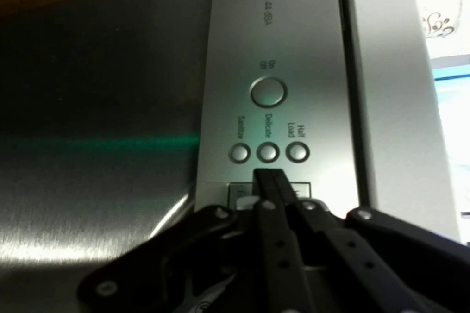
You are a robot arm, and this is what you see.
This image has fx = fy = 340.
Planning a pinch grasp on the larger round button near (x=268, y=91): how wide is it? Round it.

2 cm

